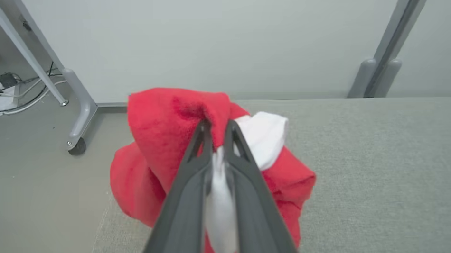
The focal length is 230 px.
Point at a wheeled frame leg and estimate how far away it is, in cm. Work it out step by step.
Position in the image: (75, 144)
Endpoints: (78, 79), (83, 152)
Apparent size = √((83 - 78)² + (152 - 79)²) = 73 px
Physical size ≈ 25.9 cm
Distance from the camera = focal length · physical size / apparent size = 230 · 25.9 / 73 = 81.6 cm
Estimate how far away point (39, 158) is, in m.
0.836
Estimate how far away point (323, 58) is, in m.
0.666
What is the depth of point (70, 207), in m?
0.694
